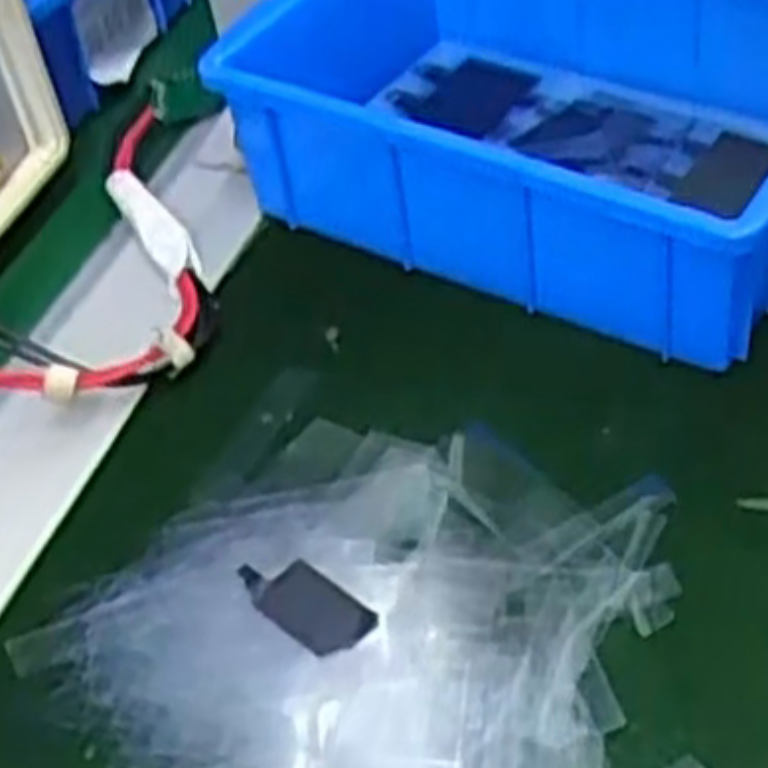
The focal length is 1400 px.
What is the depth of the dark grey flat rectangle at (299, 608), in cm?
37.0
